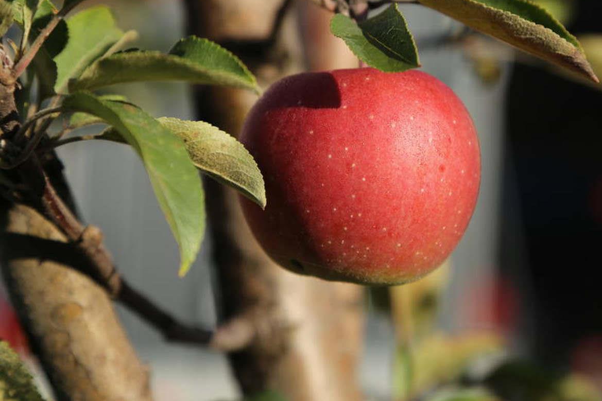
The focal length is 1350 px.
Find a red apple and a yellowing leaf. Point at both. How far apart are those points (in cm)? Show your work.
Red apple: pixel (363, 175), depth: about 46.2 cm
Yellowing leaf: pixel (513, 25), depth: about 42.2 cm
Gap in the image plane: about 6.8 cm
Depth gap = 46.2 - 42.2 = 4.0 cm
Total distance = sqrt(gap in the image plane^2 + depth gap^2) = sqrt(6.8^2 + 4.0^2) = 7.9 cm
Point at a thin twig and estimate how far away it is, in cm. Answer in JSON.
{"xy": [118, 283], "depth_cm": 51.5}
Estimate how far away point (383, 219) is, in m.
0.466
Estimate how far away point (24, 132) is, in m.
0.430
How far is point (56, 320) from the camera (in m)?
0.484
